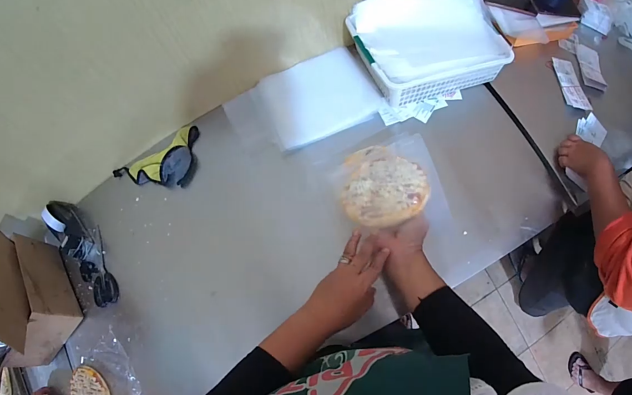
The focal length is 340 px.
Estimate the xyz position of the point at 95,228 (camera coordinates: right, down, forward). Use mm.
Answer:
(-553, 59, 714)

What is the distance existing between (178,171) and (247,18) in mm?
348

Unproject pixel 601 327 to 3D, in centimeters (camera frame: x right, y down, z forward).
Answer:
(65.1, 28.4, 53.1)

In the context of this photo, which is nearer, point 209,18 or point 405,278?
point 405,278

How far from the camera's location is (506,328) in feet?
3.798

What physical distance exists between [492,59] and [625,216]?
0.411 meters

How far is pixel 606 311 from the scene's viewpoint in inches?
19.71

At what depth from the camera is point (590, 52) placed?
70.4 cm

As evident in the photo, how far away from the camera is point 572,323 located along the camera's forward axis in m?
1.096

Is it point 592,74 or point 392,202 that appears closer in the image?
point 392,202

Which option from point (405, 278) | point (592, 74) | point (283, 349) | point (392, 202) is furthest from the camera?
point (592, 74)

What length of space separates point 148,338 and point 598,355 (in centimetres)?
174.3

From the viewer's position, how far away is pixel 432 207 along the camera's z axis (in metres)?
0.587

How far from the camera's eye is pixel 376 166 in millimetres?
586

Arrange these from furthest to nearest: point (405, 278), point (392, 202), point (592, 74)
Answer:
point (592, 74) → point (392, 202) → point (405, 278)

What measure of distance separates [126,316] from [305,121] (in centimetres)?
57.0

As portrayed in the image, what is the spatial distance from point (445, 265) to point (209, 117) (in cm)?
60.4

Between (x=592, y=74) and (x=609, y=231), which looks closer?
(x=609, y=231)

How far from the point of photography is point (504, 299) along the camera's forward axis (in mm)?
1183

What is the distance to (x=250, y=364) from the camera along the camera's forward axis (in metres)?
0.379

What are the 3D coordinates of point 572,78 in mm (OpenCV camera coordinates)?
(661, -344, 673)

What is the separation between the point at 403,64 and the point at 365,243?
1.162 ft

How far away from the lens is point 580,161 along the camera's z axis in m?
0.530
